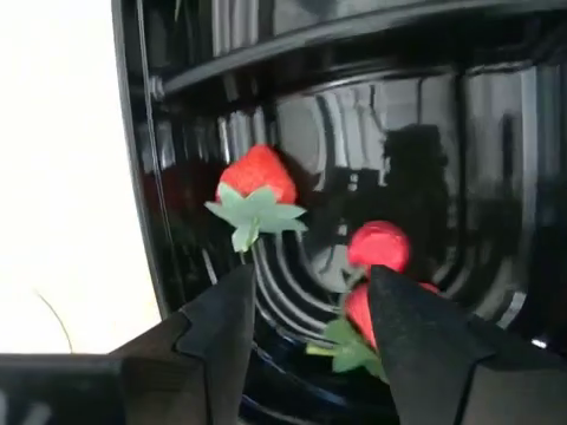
Do we move right or left to line up with the green leaf cap at column 254, row 213? Answer in JSON. -> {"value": "left"}
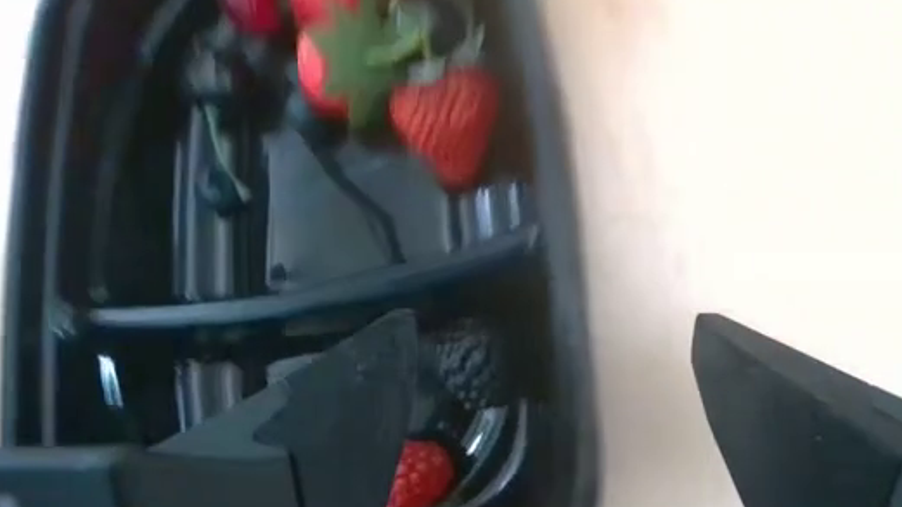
Do we move right or left to line up with the strawberry at column 426, row 473? Answer in JSON. -> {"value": "left"}
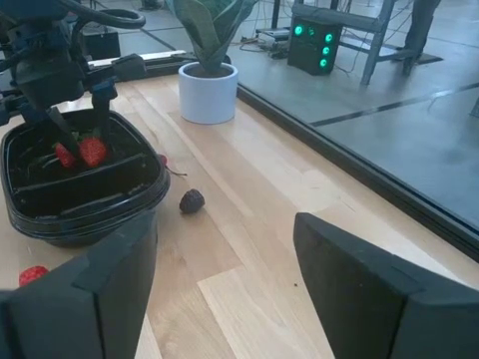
Do we move right or left to line up with the blackberry? Answer in JSON. -> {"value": "left"}
